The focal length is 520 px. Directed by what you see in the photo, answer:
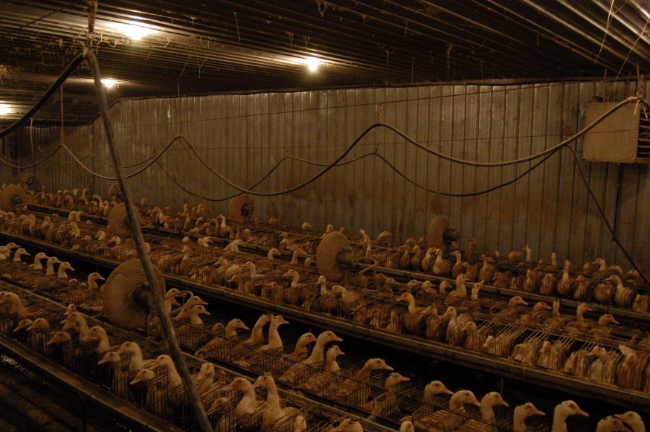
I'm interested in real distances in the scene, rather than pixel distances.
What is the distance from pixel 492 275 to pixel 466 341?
270 centimetres

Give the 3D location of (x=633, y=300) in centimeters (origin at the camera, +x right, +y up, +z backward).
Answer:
(440, -121, -739)

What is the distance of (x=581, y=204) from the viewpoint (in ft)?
31.6

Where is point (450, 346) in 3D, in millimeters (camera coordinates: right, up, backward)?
(1514, -1570, -6299)

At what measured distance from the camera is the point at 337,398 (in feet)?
16.5

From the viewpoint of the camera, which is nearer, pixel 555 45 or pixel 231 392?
pixel 231 392

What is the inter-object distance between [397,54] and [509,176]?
362 centimetres

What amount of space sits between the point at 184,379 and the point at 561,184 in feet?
30.5

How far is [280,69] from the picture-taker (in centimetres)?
1073

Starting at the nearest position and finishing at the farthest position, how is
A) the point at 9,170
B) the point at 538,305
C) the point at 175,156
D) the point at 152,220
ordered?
the point at 538,305
the point at 152,220
the point at 175,156
the point at 9,170

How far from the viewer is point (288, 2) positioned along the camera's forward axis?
5.76 metres

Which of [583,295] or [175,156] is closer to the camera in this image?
[583,295]

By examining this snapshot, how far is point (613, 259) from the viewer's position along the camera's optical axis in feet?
30.9

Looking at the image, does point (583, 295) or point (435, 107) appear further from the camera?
point (435, 107)

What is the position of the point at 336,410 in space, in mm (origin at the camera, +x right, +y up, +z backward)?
(103, -1719, -4652)

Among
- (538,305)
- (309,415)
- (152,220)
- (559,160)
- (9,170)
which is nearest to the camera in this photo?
(309,415)

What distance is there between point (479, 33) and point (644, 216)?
4.86m

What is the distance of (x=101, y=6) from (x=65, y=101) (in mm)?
11241

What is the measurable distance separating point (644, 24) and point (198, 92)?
12.9 m

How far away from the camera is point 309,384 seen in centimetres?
526

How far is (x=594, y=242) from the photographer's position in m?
9.54

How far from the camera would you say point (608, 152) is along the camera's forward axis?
8277 mm

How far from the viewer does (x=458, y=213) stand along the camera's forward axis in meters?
11.3
